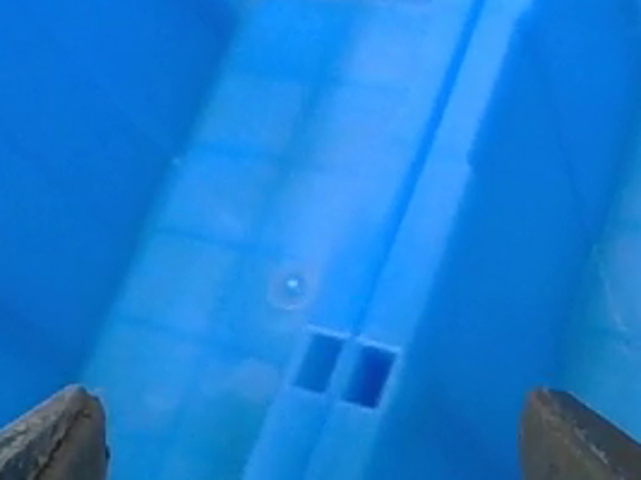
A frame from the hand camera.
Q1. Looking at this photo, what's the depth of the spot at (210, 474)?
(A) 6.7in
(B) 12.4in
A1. B

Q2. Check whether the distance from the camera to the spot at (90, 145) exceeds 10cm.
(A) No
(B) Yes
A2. B

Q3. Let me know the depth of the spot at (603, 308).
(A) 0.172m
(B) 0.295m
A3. B

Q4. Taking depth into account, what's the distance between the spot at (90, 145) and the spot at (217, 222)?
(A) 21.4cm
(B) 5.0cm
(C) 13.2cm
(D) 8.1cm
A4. B

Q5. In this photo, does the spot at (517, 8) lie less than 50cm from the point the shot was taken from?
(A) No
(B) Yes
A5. B

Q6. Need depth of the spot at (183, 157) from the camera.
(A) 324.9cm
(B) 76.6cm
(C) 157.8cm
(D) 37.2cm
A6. D

